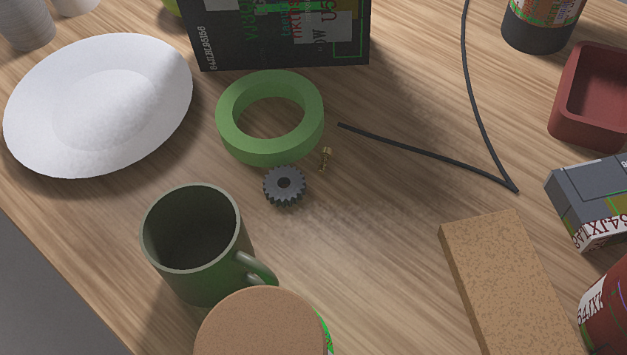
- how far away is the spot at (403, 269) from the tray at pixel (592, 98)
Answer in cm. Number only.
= 28.1
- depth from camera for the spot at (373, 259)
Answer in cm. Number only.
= 46.6
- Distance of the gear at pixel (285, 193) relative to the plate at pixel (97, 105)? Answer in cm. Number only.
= 24.9
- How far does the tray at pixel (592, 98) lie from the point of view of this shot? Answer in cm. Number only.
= 54.3
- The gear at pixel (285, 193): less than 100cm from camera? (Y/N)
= Y
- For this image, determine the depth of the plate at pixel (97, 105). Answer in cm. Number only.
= 57.8
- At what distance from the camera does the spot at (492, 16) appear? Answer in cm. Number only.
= 62.2
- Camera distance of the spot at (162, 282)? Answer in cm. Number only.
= 46.6
